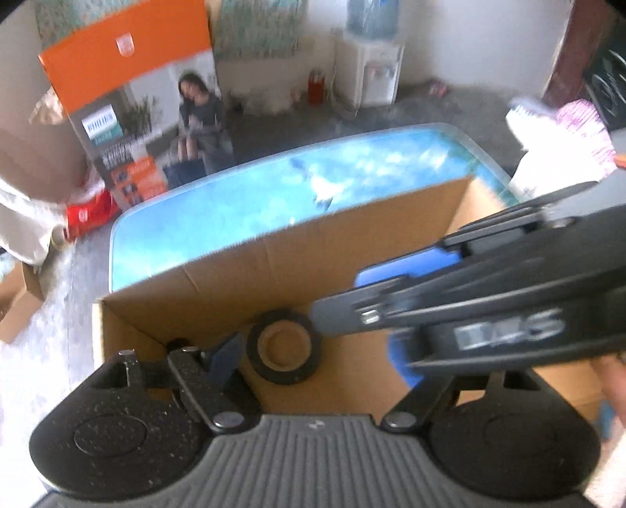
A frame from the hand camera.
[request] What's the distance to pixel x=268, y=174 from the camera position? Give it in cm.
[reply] 37.9 cm
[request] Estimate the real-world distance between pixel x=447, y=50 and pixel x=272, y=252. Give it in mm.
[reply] 1963 mm
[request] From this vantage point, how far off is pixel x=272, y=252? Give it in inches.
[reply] 8.1 in
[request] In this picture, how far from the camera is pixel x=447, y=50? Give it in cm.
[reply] 132.3 cm
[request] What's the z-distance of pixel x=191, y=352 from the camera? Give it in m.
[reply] 0.097 m
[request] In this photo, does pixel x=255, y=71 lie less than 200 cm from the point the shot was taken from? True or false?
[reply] true
